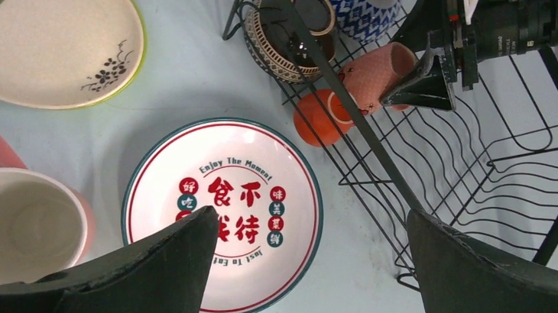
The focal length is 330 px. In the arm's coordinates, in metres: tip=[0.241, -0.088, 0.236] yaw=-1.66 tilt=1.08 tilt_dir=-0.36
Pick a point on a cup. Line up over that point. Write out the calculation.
Cup: pixel (41, 218)
Going straight down, the gripper lands at: (216, 217)
Error right in the picture: about -0.148 m
Error up in the picture: about -0.002 m
Picture right, in the arm's axes = (cos(yaw), sin(yaw)) = (cos(-1.66), sin(-1.66)) = (-0.089, -0.996)
Picture up, in the arm's axes = (-sin(yaw), cos(yaw)) = (0.996, -0.089)
Move = error right * picture right + error up * picture up = -0.148 * (-0.089, -0.996) + (-0.002) * (0.996, -0.089) = (0.011, 0.148) m
New position = tip + move = (0.241, -0.088) + (0.011, 0.148) = (0.252, 0.060) m
Distance to move = sqrt(0.011^2 + 0.148^2) = 0.148 m
Already lined up (within 0.02 m)? 0.148 >= 0.02, so no
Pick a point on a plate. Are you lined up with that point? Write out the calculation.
Plate: pixel (225, 165)
Going straight down, the gripper lands at: (216, 217)
Error right in the picture: about 0.004 m
Error up in the picture: about 0.055 m
Picture right, in the arm's axes = (cos(yaw), sin(yaw)) = (cos(-1.66), sin(-1.66)) = (-0.089, -0.996)
Picture up, in the arm's axes = (-sin(yaw), cos(yaw)) = (0.996, -0.089)
Move = error right * picture right + error up * picture up = 0.004 * (-0.089, -0.996) + 0.055 * (0.996, -0.089) = (0.054, -0.009) m
New position = tip + move = (0.241, -0.088) + (0.054, -0.009) = (0.295, -0.097) m
Distance to move = sqrt(0.054^2 + (-0.009)^2) = 0.055 m
Lined up (within 0.02 m)? 0.055 >= 0.02, so no
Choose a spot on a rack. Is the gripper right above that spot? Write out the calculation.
Rack: pixel (459, 163)
Going straight down, the gripper lands at: (216, 217)
Error right in the picture: about 0.376 m
Error up in the picture: about 0.086 m
Picture right, in the arm's axes = (cos(yaw), sin(yaw)) = (cos(-1.66), sin(-1.66)) = (-0.089, -0.996)
Picture up, in the arm's axes = (-sin(yaw), cos(yaw)) = (0.996, -0.089)
Move = error right * picture right + error up * picture up = 0.376 * (-0.089, -0.996) + 0.086 * (0.996, -0.089) = (0.052, -0.382) m
New position = tip + move = (0.241, -0.088) + (0.052, -0.382) = (0.293, -0.470) m
Distance to move = sqrt(0.052^2 + (-0.382)^2) = 0.386 m
Lined up (within 0.02 m)? 0.386 >= 0.02, so no
